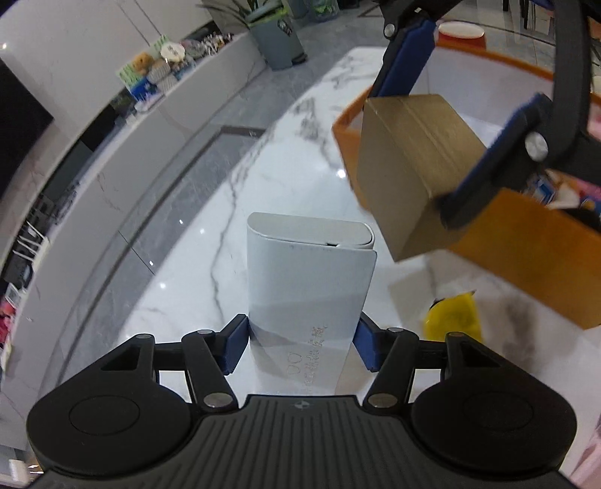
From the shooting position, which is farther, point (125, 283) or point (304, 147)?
point (125, 283)

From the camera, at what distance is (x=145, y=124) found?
1.139m

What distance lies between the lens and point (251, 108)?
1.308 m

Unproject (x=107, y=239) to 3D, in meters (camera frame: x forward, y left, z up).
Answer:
(1.183, 0.991, 0.054)

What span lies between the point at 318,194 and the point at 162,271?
0.796 feet

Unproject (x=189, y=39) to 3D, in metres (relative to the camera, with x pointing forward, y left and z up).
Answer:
(1.293, 0.712, 1.336)

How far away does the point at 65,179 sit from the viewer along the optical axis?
1081 millimetres

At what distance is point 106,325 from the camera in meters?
0.967

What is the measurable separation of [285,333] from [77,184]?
5.256 ft

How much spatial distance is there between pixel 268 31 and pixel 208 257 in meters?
1.543

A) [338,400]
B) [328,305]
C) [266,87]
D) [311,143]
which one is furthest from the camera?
[266,87]

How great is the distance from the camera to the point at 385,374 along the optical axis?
0.232 ft

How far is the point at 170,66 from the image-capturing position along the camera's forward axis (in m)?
1.210

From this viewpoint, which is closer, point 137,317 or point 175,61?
point 137,317

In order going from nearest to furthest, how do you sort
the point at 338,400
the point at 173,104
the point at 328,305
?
the point at 338,400 < the point at 328,305 < the point at 173,104

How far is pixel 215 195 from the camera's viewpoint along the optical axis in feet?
1.306

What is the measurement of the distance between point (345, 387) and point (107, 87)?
5.582 feet

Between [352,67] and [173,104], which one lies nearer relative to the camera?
[352,67]

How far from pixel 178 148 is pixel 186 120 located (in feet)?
0.529

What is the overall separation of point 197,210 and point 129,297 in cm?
46.5

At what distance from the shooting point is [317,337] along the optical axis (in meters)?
0.119

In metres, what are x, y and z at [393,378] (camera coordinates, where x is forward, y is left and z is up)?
(0.068, -0.025, -0.035)

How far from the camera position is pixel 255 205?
13.99 inches
